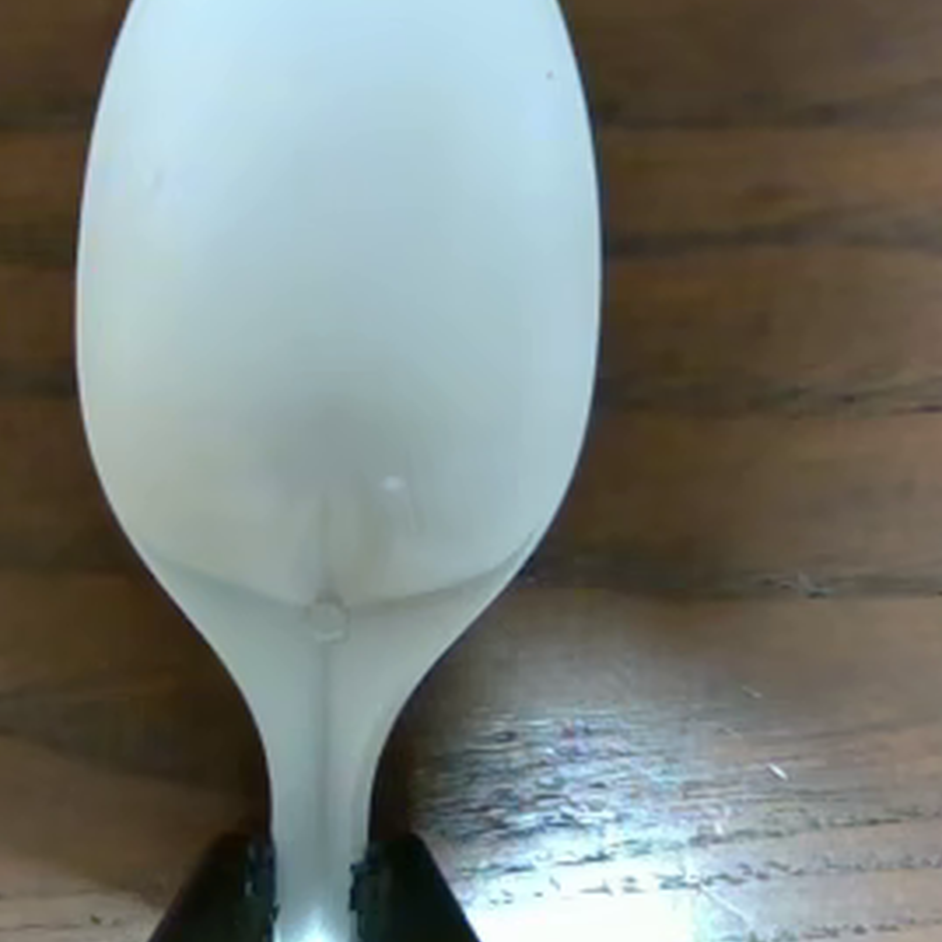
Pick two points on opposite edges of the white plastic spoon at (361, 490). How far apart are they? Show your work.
True size ≈ 3.4 cm
Edges: (106, 490), (565, 490)
Size in pixels = 565 − 106 = 459 px
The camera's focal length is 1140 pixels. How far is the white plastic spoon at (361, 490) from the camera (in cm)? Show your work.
Distance = focal length × true size ÷ size in pixels = 1140 × 3.4 ÷ 459 = 8.4 cm
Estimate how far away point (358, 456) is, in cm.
8.4
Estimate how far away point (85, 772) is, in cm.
9.4
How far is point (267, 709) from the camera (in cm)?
9.0
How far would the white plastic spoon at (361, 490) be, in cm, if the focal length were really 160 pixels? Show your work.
Distance = focal length × true size ÷ size in pixels = 160 × 3.4 ÷ 459 = 1.2 cm
